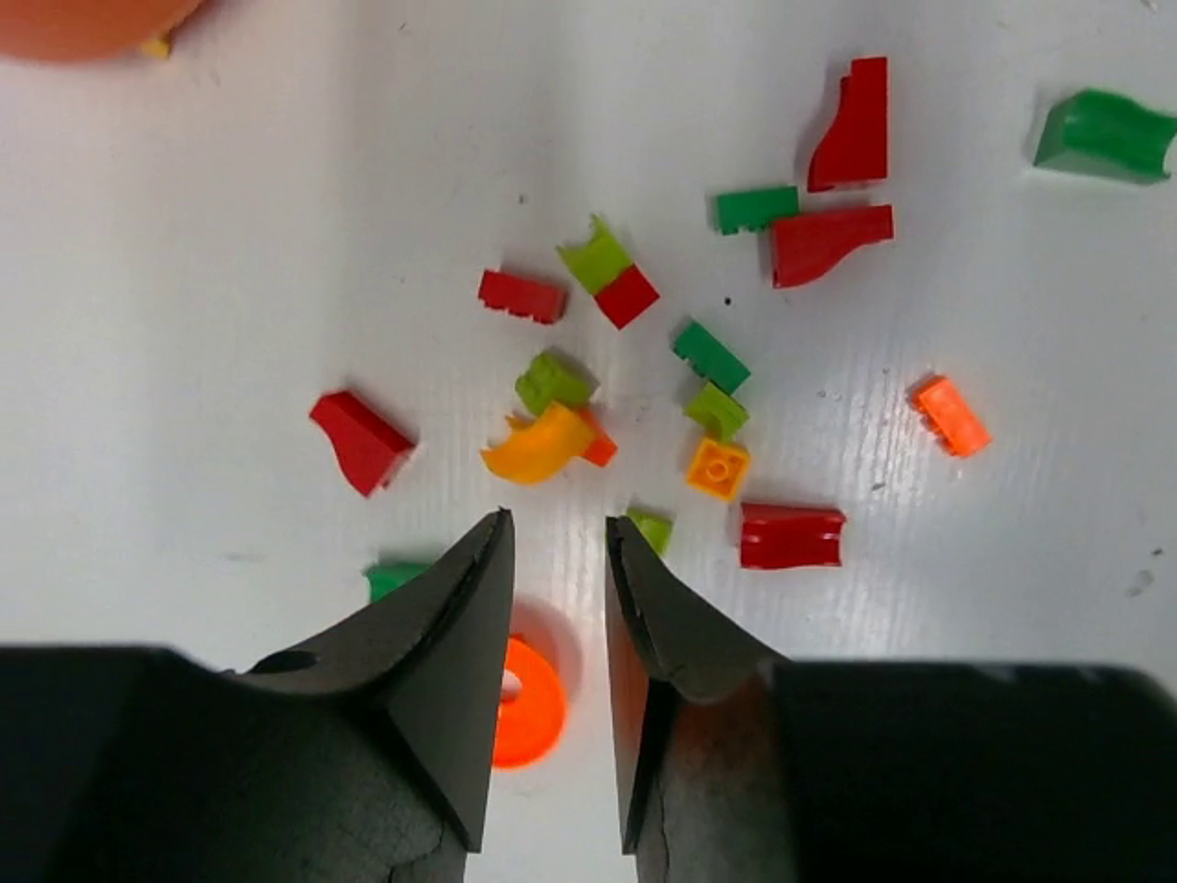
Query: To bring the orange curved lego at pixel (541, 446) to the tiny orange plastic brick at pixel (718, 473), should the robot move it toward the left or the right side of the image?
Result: Right
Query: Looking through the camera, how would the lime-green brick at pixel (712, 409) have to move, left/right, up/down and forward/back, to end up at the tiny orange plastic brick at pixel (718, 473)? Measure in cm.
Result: 0.3 cm to the right / 1.9 cm down / 0.9 cm forward
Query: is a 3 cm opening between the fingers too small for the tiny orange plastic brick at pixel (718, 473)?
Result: No
